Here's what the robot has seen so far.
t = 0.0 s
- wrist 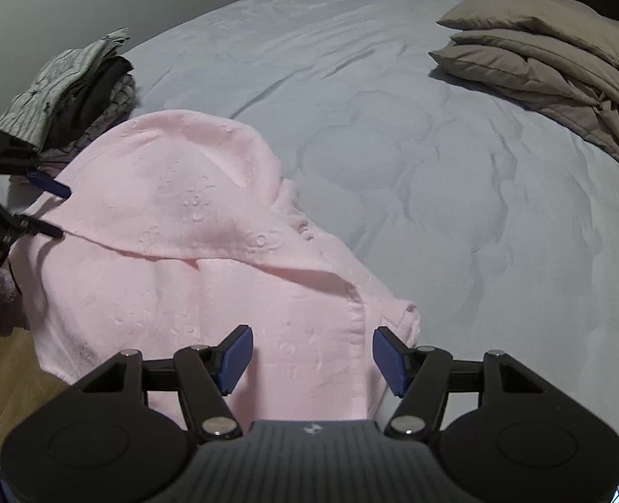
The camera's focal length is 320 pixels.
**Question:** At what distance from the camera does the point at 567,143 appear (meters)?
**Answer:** 0.388 m.

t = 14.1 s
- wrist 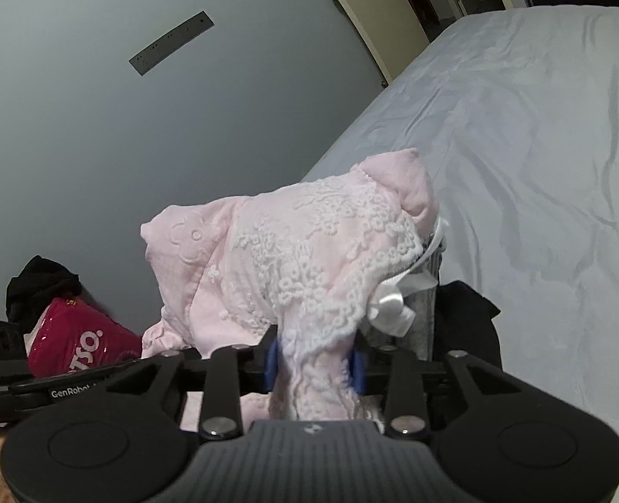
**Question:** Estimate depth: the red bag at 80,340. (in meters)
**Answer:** 0.877 m.

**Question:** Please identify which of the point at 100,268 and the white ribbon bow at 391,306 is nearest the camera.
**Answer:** The white ribbon bow at 391,306.

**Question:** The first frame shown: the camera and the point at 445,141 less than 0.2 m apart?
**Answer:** No.

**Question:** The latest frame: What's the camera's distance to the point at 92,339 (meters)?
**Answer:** 0.922 m.

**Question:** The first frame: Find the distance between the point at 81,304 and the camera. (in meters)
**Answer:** 0.222 m.

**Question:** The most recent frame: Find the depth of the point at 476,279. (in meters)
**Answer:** 0.242 m.

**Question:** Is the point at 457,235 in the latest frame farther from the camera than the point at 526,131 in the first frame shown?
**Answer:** No.

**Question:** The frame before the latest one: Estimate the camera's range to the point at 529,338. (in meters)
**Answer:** 0.232 m.

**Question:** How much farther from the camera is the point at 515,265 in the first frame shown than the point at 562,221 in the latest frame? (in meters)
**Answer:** 0.056 m.

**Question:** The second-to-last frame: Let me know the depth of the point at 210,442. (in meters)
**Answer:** 0.052 m.

